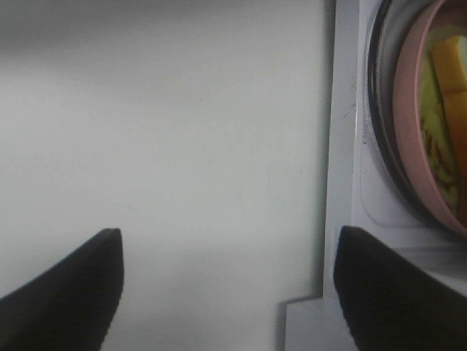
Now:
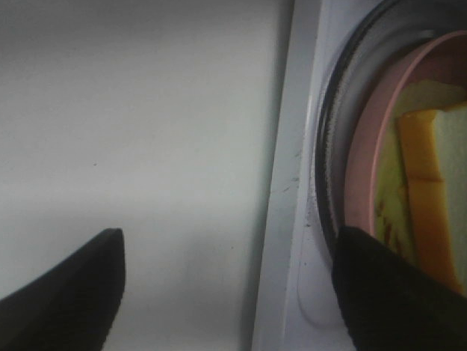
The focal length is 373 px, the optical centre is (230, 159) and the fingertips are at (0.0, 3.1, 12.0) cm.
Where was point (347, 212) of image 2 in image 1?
[396, 130]
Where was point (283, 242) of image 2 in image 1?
[345, 158]
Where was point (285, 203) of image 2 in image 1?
[345, 127]
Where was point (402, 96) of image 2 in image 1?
[431, 36]
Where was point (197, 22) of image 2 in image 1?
out of view
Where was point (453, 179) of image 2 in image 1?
out of view
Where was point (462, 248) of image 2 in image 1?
out of view
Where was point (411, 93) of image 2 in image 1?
[438, 33]
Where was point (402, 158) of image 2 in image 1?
[436, 80]
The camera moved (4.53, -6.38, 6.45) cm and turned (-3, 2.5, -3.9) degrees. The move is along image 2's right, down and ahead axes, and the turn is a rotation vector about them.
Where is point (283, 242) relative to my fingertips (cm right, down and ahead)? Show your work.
Same point in image 1: (345, 158)
Lens distortion: small
With the camera's turn undone = (345, 158) rotated by (3, -2.5, 3.9) degrees = (328, 146)
Parallax in y = 146 - 242 = -96 px
Pixels from centre = 146 - 159 = -13 px
Depth = (focal length · move down - pixels from centre · move ahead) / parallax = (373 · (-6.38) - (-13) · 6.45) / (-96) = (-2379.74 - (-83.85)) / (-96) = -2295.89 / (-96) = 23.9 cm
Right of the camera = (x - centre x) · depth / focal length = (283 - 230) · 23.9 / 373 = 3.4 cm
Down from the camera = (y - centre y) · depth / focal length = (242 - 159) · 23.9 / 373 = 5.3 cm
Offset = (right, down, depth) - fingertips = (3.4, 5.3, 23.9) - (0.0, 3.1, 12.0) = (3.4, 2.2, 11.9) cm
Would closing now pinch that exact spot? no
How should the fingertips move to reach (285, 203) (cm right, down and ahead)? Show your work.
Same point in image 1: (345, 127)
Lens distortion: small
With the camera's turn undone = (345, 127) rotated by (3, -2.5, 3.9) degrees = (331, 115)
Parallax in y = 115 - 203 = -88 px
Pixels from centre = 115 - 159 = -44 px
Depth = (focal length · move down - pixels from centre · move ahead) / parallax = (373 · (-6.38) - (-44) · 6.45) / (-88) = (-2379.74 - (-283.8)) / (-88) = -2095.94 / (-88) = 23.8 cm
Right of the camera = (x - centre x) · depth / focal length = (285 - 230) · 23.8 / 373 = 3.5 cm
Down from the camera = (y - centre y) · depth / focal length = (203 - 159) · 23.8 / 373 = 2.8 cm
Offset = (right, down, depth) - fingertips = (3.5, 2.8, 23.8) - (0.0, 3.1, 12.0) = (3.5, -0.3, 11.8) cm
Would closing now pinch that exact spot? no
